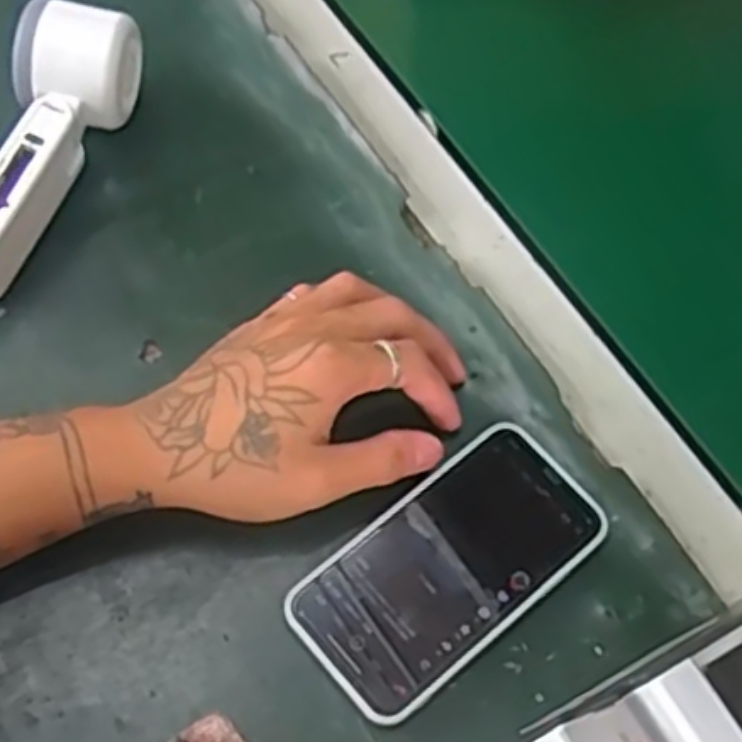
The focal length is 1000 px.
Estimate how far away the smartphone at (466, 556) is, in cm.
45.3
